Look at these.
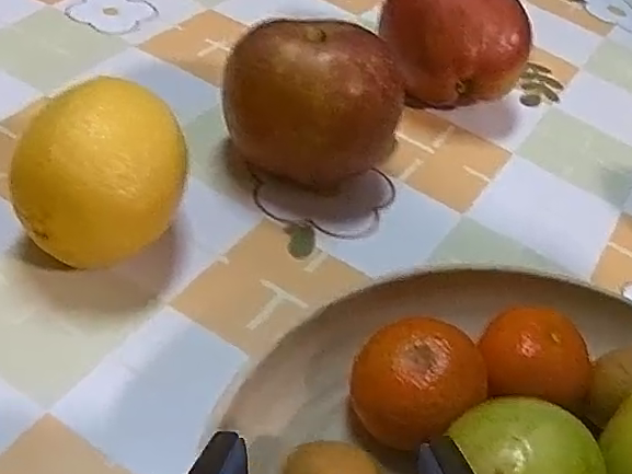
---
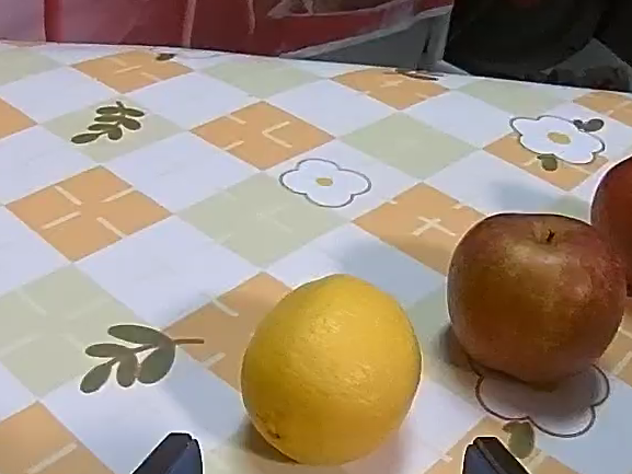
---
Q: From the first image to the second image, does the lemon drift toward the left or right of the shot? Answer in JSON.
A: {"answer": "right"}
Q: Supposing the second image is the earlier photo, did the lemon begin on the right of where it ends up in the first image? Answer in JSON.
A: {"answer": "yes"}
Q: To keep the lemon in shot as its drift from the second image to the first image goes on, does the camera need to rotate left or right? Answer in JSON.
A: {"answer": "left"}
